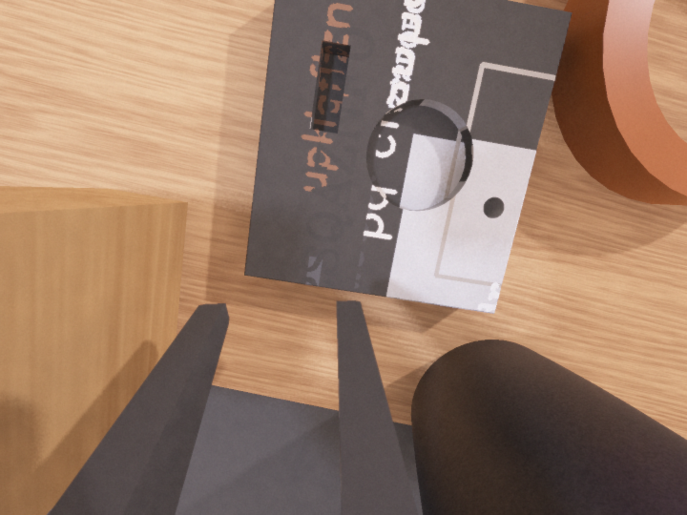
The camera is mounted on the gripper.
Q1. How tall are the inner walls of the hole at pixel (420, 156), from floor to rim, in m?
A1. Around 0.007 m

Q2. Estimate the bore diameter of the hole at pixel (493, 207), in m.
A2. Around 0.007 m

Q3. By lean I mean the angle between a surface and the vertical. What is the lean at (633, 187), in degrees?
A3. Around 0°

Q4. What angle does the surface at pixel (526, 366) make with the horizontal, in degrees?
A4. Around 83°

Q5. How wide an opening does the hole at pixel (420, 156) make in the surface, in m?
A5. Around 0.034 m

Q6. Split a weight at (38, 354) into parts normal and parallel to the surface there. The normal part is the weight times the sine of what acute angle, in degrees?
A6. Around 0°

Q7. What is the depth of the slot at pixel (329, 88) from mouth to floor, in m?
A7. Around 0.009 m

